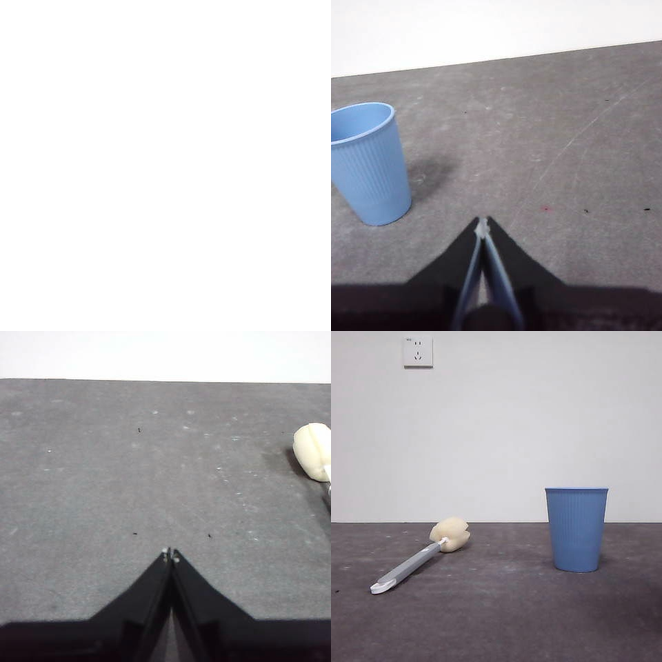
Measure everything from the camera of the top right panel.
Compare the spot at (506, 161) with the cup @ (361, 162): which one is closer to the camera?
The cup @ (361, 162)
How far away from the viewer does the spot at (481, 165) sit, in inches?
15.0 inches
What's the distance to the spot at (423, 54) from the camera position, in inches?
29.6 inches
